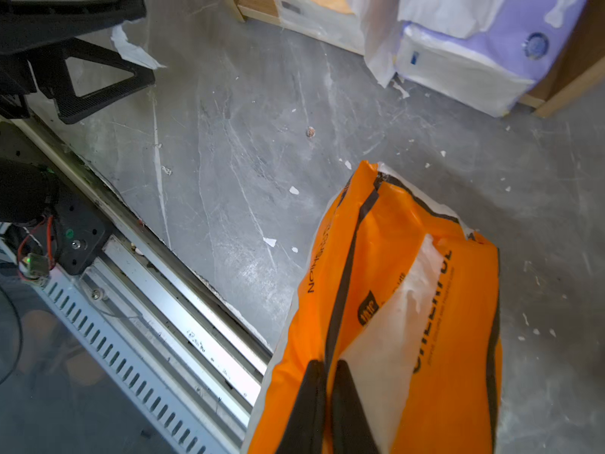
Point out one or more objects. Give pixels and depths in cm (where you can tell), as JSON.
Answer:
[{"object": "orange pack", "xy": [403, 314]}, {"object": "grey tabletop", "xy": [226, 157], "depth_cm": 28.0}]

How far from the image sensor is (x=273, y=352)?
23.7 cm

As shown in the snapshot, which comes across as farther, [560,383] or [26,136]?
[26,136]

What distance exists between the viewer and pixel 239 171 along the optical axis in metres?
0.28

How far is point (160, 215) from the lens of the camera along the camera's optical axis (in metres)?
0.29

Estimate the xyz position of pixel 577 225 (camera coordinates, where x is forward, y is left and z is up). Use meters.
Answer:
(0.203, -0.241, 0.001)

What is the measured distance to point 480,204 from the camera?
0.22 metres

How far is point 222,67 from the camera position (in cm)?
28.8

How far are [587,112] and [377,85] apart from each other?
18.6 cm

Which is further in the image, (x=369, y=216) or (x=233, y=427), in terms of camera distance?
(x=233, y=427)

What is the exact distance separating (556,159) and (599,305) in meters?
0.12

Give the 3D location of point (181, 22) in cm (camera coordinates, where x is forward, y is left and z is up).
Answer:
(30.3, 13.6, 21.6)

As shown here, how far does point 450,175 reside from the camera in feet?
0.75

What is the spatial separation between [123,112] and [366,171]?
12.26 inches

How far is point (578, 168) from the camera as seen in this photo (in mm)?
205

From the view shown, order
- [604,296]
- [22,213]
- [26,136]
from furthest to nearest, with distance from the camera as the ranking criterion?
[26,136] → [22,213] → [604,296]

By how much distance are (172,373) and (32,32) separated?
0.894ft

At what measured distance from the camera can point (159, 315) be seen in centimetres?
28.8
